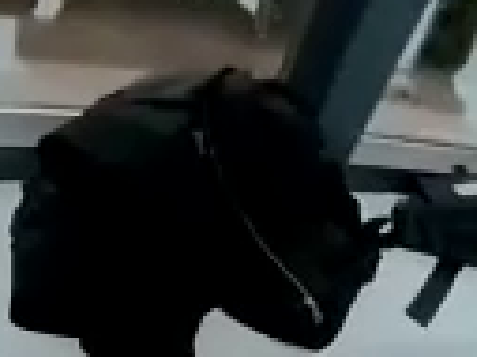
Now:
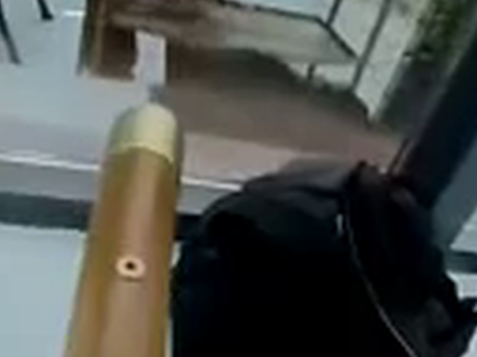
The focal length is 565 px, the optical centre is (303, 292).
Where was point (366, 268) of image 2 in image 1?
[236, 191]
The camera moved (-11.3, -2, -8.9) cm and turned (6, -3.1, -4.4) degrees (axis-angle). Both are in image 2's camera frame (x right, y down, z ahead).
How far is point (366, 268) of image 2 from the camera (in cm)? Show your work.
In image 1: (236, 191)
Lens distortion: small
Without the rotation = (236, 191) rotated by (-6, 3.1, 4.4) degrees = (273, 248)
Parallax in x = 273 - 366 = -93 px
Pixels from centre = 273 - 303 = -30 px
Depth = (focal length · move right - pixels from centre · move ahead) / parallax = (565 · (-11.3) - (-30) · (-8.9)) / (-93) = (-6384.5 - 267) / (-93) = -6651.5 / (-93) = 71.5 cm
